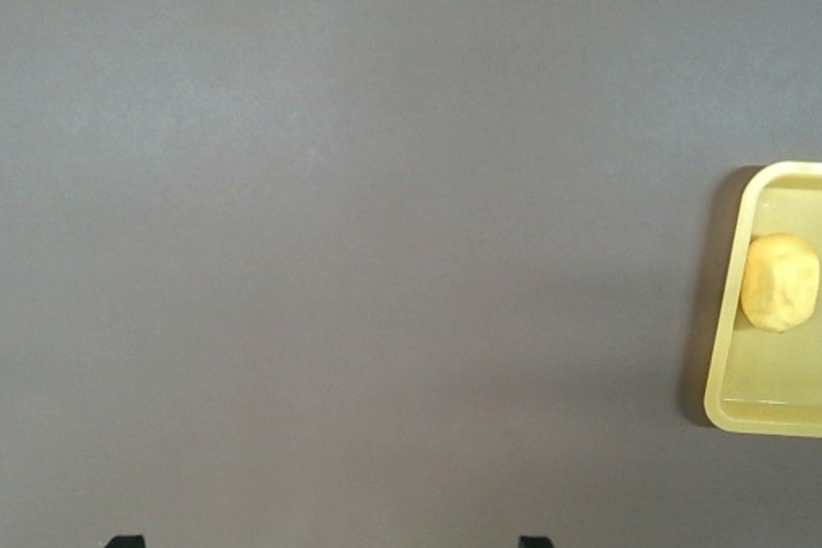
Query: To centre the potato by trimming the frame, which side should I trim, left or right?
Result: left
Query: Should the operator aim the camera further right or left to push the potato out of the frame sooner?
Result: left
